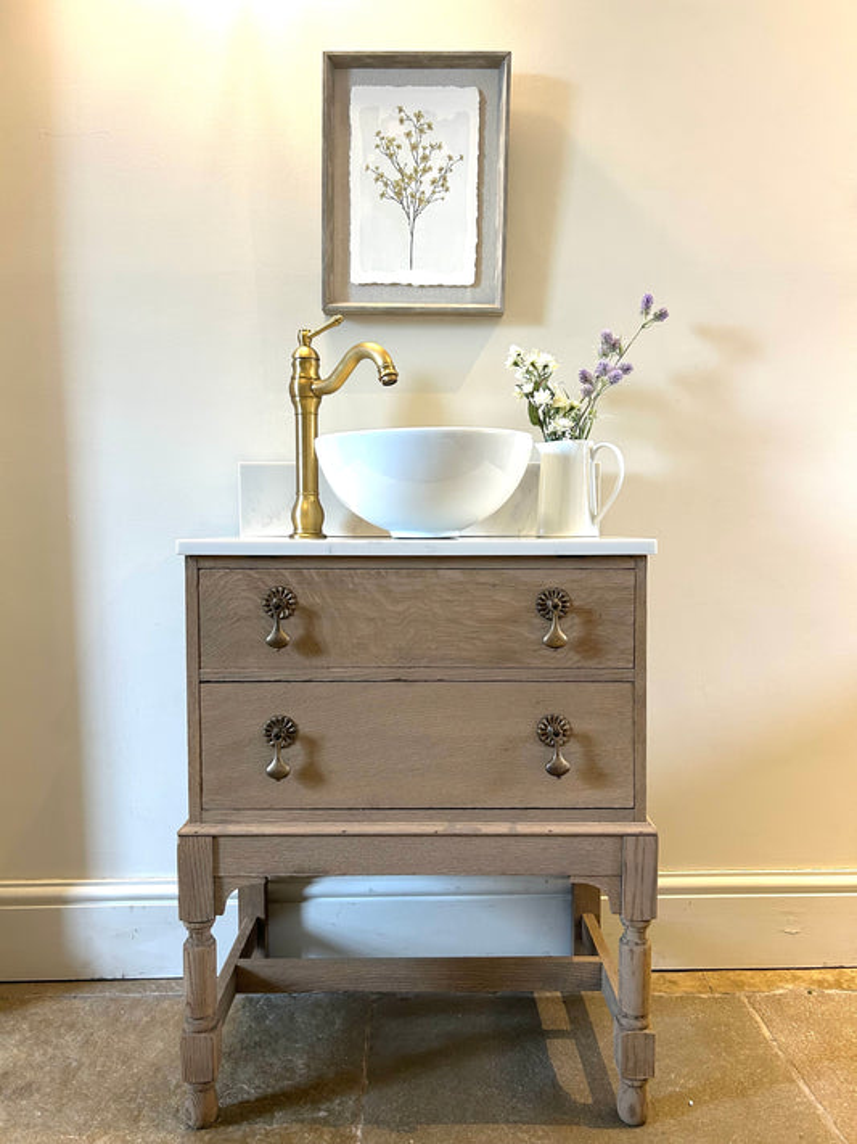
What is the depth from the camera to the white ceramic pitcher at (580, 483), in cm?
121.8
